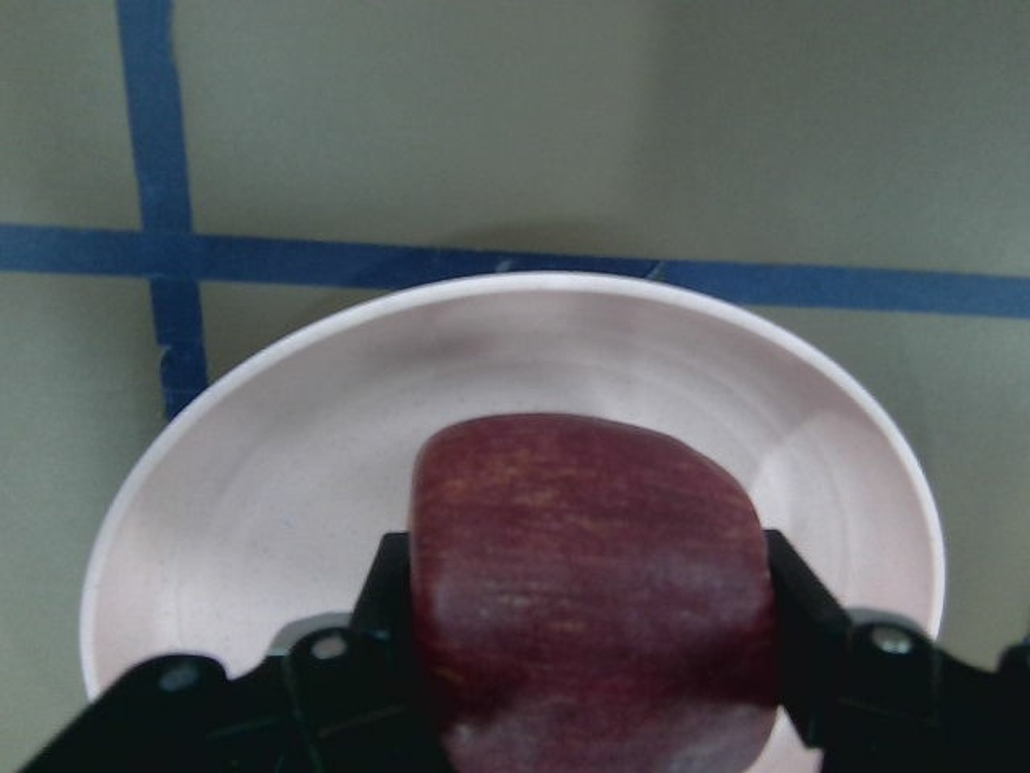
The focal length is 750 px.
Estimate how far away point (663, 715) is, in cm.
12.1
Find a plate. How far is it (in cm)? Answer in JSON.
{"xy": [245, 524], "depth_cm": 17.6}
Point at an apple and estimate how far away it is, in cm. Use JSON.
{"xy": [596, 607], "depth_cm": 12.2}
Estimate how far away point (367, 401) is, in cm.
16.6
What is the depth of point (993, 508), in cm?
20.6
